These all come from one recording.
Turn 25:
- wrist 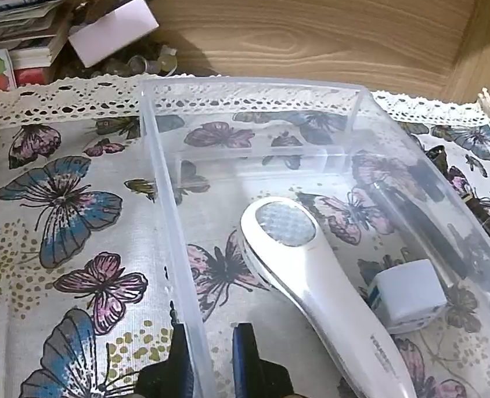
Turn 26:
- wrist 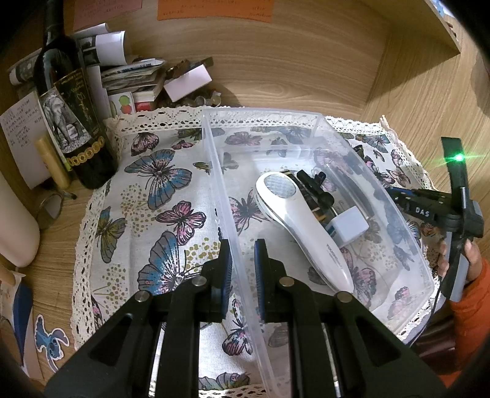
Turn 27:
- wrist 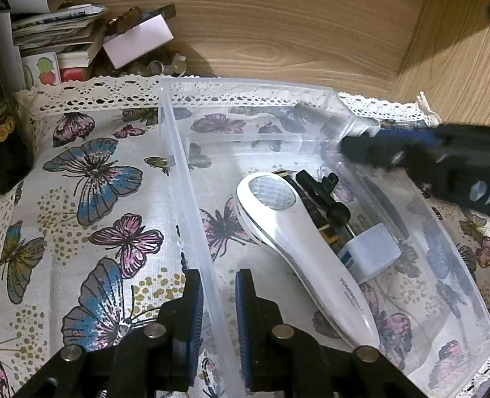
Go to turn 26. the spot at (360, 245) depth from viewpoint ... 19.2 centimeters
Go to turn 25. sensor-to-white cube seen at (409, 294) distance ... 17.4 centimeters
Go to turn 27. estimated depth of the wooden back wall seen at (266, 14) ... 32.5 centimeters
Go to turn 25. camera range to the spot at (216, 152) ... 26.1 centimeters
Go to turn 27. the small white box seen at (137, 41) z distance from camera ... 24.2 centimeters
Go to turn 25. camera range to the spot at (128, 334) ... 15.8 centimeters
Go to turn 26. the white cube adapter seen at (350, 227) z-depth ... 16.8 centimeters
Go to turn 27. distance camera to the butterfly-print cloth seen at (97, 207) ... 19.0 centimeters
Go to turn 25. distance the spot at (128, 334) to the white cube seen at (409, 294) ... 14.8 centimeters
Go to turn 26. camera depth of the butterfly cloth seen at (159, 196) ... 20.1 centimeters
